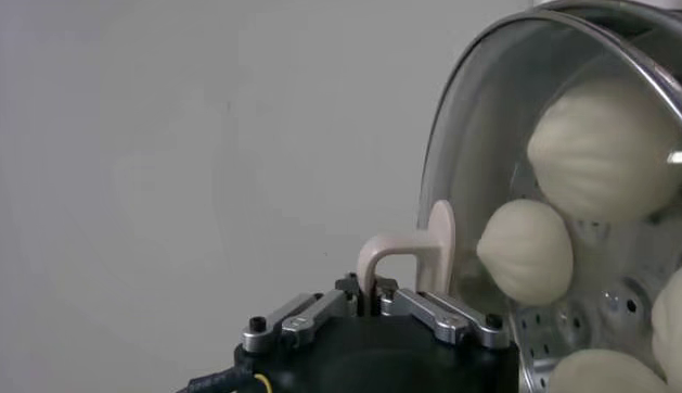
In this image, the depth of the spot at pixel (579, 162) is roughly 17.8 centimeters.
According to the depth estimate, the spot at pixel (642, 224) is 18.8 centimeters from the camera.
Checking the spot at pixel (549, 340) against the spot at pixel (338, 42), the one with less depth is the spot at pixel (549, 340).
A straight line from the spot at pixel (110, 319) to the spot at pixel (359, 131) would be 48.3 centimeters long.
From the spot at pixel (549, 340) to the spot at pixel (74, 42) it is 66.3 centimeters.
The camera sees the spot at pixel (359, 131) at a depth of 53.0 centimeters.
